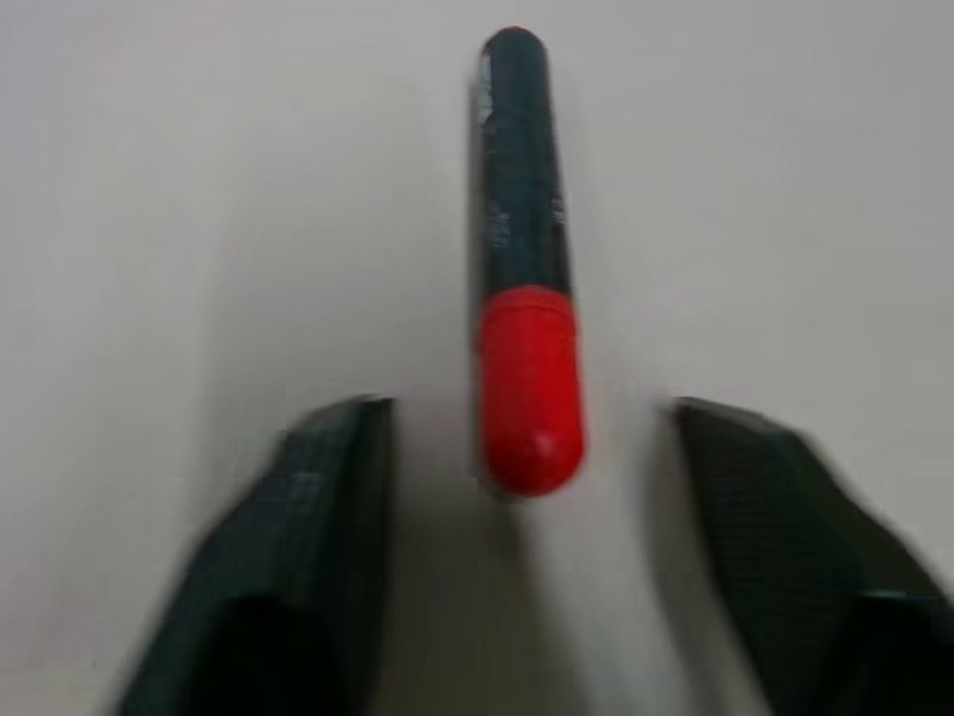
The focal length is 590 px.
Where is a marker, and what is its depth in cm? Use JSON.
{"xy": [531, 421], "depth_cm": 8.1}
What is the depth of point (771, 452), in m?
0.074
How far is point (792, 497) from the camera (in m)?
0.069
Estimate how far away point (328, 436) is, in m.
0.077
